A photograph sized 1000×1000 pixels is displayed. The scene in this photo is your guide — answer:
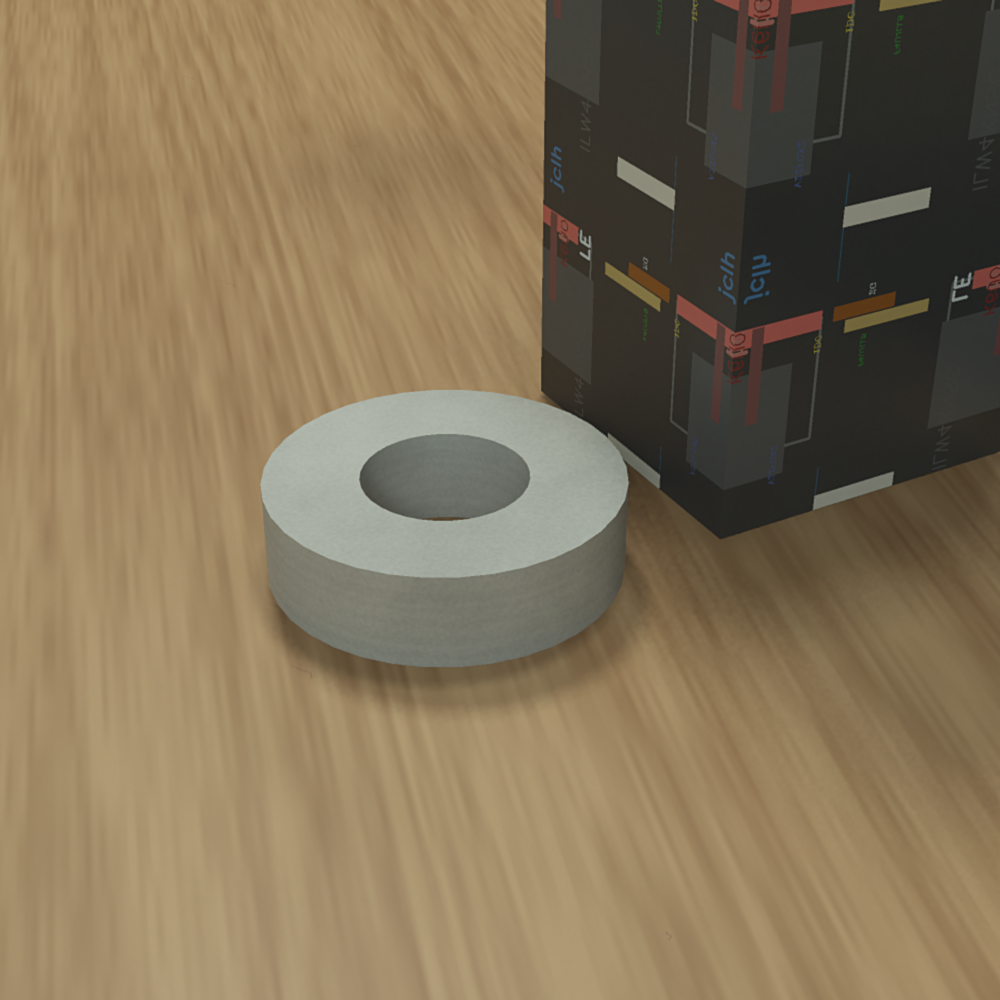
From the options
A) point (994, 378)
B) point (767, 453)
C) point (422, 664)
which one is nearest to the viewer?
point (422, 664)

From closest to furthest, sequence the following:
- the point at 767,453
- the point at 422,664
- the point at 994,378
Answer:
the point at 422,664 → the point at 767,453 → the point at 994,378

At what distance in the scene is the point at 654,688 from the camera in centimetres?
31.2

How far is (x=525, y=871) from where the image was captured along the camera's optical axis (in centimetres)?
27.4

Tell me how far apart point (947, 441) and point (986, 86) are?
2.98 inches

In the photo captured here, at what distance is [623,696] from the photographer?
311 millimetres

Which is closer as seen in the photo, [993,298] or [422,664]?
[422,664]

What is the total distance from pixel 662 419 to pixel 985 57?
0.09 meters

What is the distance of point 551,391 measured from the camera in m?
0.40

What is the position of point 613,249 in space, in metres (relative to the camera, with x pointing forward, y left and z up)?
(0.360, -0.023, 0.050)

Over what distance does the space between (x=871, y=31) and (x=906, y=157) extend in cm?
2.7

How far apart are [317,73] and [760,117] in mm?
317

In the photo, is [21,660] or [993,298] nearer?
[21,660]

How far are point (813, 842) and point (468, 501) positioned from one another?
0.11 meters

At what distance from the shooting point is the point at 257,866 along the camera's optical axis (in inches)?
10.81

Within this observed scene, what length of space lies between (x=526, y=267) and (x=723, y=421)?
13.7 centimetres

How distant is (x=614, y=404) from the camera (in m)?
0.38

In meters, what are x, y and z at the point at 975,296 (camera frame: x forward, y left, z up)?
(0.355, -0.094, 0.040)

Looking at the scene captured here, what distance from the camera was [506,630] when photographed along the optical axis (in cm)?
31.6

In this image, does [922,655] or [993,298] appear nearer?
[922,655]

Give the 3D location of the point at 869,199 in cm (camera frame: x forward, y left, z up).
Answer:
(32.9, -6.8, 5.5)

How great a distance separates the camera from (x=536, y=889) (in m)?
0.27

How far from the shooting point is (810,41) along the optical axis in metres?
0.31
